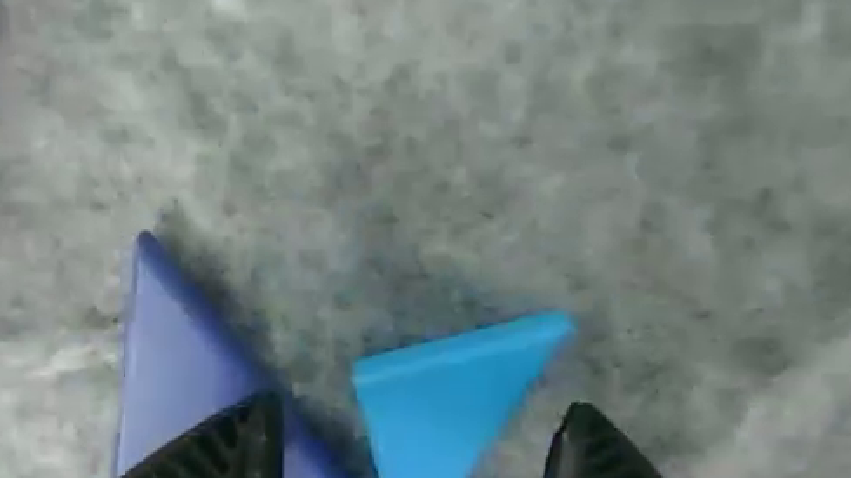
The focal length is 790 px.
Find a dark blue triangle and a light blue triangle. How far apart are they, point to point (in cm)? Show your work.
Dark blue triangle: at (190, 379), depth ≈ 12.6 cm
Light blue triangle: at (451, 398), depth ≈ 12.0 cm
Gap in the image plane ≈ 4.1 cm
Depth gap = 12.6 − 12.0 = 0.6 cm
Distance = √(gap in the image plane² + depth gap²) = √(4.1² + 0.6²) = 4.1 cm
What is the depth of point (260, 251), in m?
0.126
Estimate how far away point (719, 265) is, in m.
0.123
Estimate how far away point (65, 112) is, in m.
0.120
